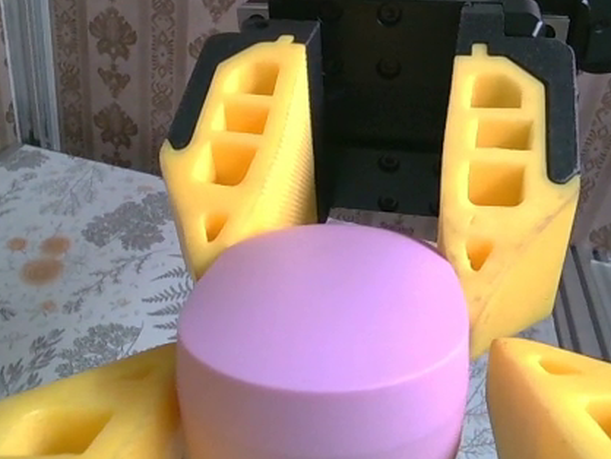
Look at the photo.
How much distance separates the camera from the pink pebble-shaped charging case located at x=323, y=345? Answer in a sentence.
Looking through the camera, the pink pebble-shaped charging case located at x=323, y=345 is about 67 millimetres away.
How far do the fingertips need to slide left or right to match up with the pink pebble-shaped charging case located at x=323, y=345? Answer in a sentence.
Lining my fingers up with the pink pebble-shaped charging case located at x=323, y=345 takes a sideways move of 3 millimetres left.
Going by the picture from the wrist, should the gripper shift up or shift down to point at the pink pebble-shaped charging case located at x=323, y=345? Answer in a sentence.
For pointing at the pink pebble-shaped charging case located at x=323, y=345, the required shift in the wrist image is up.
